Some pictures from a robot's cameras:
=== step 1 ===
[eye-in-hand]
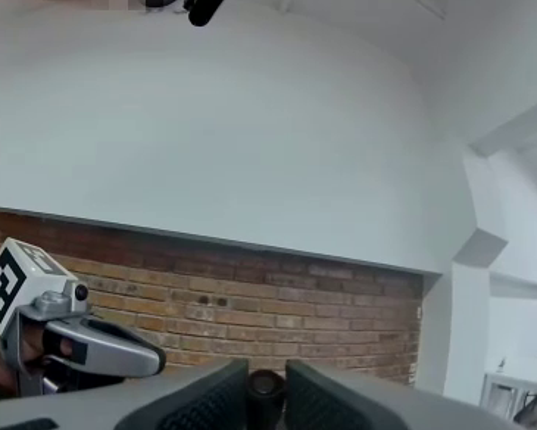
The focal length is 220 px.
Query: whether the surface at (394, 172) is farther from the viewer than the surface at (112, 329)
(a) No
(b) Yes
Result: b
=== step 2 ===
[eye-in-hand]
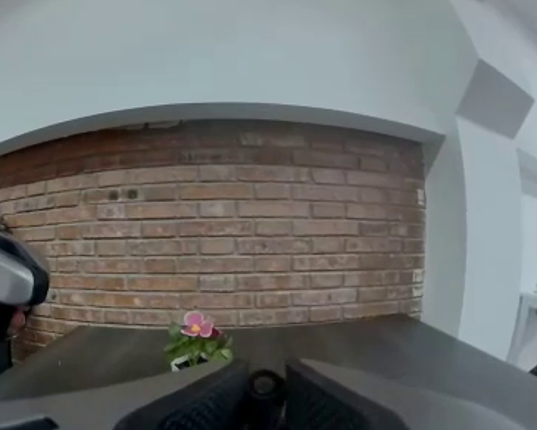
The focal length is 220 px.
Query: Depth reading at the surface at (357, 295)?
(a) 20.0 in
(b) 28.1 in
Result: b
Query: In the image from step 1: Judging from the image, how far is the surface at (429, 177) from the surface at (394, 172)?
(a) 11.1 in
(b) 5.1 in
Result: a
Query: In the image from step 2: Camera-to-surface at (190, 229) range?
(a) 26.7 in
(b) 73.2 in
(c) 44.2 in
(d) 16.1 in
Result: a
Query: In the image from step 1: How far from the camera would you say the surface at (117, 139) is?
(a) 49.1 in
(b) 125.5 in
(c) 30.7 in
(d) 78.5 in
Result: c
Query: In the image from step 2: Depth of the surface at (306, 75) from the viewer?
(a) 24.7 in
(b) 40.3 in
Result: a
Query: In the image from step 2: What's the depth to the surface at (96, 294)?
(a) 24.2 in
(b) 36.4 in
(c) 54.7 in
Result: a
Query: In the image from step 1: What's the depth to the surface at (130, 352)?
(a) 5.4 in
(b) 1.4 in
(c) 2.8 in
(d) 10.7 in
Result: a
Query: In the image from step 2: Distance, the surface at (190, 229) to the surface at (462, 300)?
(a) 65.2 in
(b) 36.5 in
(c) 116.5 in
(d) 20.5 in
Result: b
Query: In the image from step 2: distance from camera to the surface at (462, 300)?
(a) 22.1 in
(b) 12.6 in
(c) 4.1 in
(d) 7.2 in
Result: a
